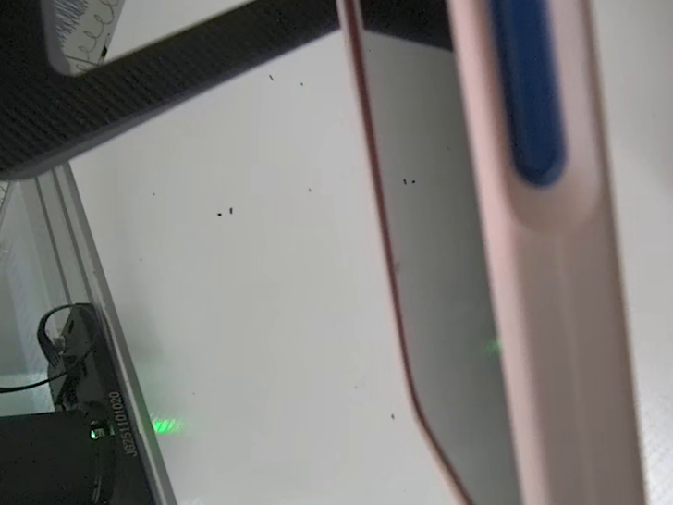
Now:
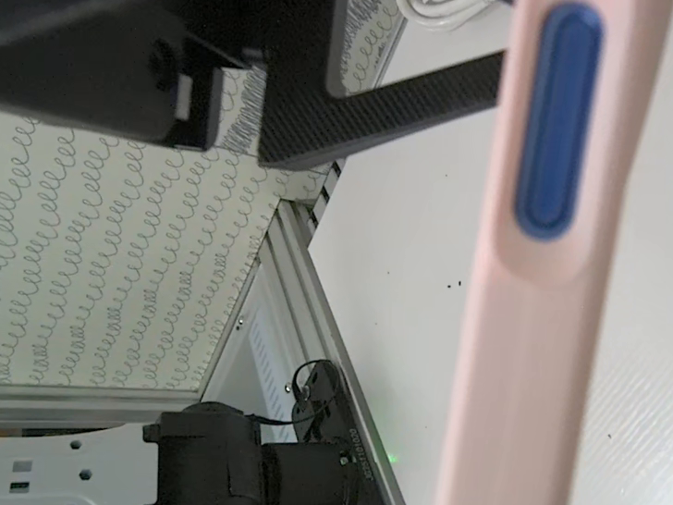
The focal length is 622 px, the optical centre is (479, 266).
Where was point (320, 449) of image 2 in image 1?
[65, 422]
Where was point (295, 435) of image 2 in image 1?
[46, 399]
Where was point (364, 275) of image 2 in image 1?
[128, 195]
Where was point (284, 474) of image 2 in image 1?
out of view
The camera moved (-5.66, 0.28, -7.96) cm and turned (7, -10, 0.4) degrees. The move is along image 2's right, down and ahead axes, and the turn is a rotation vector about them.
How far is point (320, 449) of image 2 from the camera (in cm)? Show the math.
Match in image 1: (65, 422)
Lens distortion: small, but non-square pixels can throw off triangulation
Estimated depth ≈ 45.4 cm
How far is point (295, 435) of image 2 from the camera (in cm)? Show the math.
Match in image 1: (46, 399)
Lens distortion: small, but non-square pixels can throw off triangulation
Estimated depth ≈ 53.9 cm
